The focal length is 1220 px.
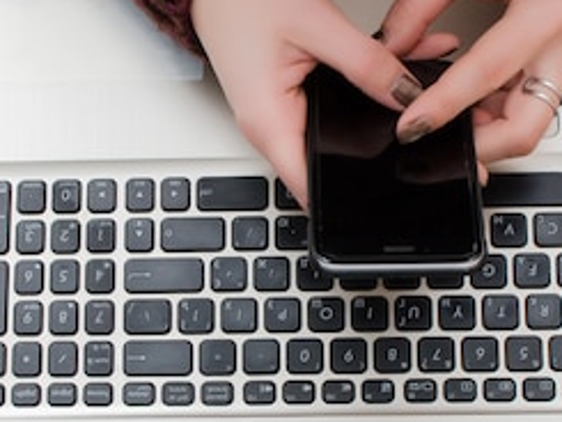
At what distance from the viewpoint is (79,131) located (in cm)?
63

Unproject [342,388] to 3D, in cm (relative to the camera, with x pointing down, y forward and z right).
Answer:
(9, 60, 3)

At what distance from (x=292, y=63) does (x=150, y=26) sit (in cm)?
9

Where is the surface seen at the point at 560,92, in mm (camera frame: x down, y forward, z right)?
(-58, 619, 138)

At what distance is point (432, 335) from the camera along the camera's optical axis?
2.00 ft

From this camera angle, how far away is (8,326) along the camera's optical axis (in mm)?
605

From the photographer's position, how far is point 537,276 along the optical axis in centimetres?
62

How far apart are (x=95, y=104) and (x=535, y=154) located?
0.75 feet

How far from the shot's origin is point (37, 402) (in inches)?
23.5

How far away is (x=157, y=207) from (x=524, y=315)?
0.63 feet

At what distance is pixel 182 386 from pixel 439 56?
213 millimetres

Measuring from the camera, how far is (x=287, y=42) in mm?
617

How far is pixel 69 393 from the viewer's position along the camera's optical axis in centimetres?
60

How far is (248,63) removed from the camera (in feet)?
2.02

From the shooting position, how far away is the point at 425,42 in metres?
0.63

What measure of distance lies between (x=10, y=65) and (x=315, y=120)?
169mm

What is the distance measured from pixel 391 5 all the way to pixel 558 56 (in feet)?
0.31

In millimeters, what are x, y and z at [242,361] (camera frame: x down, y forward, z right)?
(75, 604, -19)
